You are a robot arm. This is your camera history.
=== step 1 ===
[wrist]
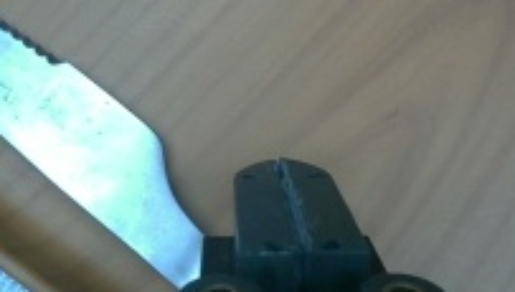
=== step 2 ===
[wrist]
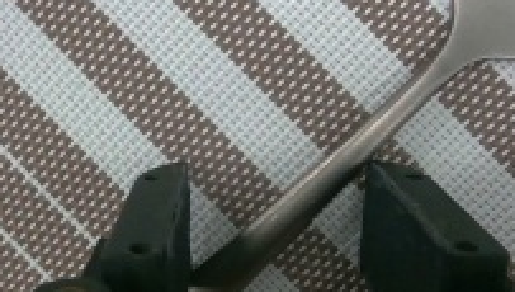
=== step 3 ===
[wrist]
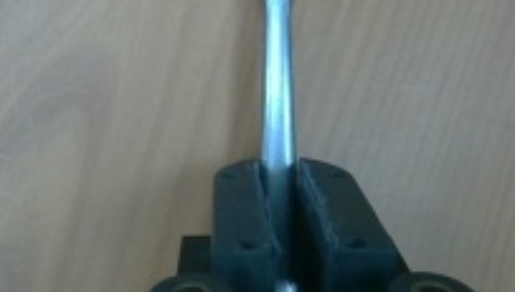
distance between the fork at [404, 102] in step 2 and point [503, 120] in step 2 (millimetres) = 20
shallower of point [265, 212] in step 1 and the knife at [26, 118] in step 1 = point [265, 212] in step 1
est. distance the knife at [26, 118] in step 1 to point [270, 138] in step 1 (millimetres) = 50
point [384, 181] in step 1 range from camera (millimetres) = 117
